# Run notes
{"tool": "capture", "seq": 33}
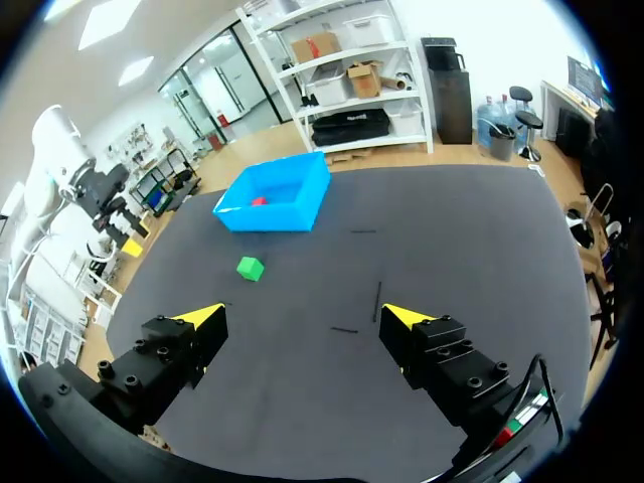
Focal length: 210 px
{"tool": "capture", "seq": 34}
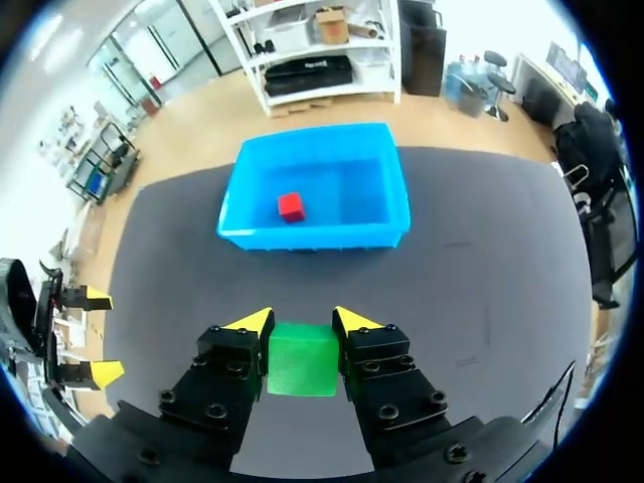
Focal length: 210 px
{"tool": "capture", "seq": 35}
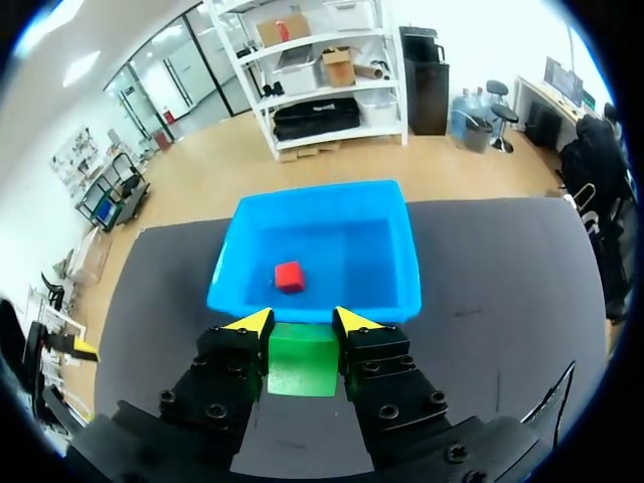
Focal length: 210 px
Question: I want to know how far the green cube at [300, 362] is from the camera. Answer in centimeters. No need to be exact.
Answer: 9 centimetres

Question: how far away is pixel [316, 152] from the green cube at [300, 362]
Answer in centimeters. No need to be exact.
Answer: 173 centimetres

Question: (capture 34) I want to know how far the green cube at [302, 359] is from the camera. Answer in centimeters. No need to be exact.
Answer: 9 centimetres

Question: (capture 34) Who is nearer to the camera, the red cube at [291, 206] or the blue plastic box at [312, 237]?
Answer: The blue plastic box

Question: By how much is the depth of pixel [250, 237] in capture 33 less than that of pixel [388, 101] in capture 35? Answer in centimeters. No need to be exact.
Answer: 86 centimetres

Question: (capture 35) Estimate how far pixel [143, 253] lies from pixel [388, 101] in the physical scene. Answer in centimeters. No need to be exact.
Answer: 172 centimetres

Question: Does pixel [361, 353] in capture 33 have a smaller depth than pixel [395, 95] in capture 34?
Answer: Yes

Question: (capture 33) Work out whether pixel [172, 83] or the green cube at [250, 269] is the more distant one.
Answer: Pixel [172, 83]

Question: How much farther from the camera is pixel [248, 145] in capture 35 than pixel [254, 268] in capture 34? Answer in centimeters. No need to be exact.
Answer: 182 centimetres

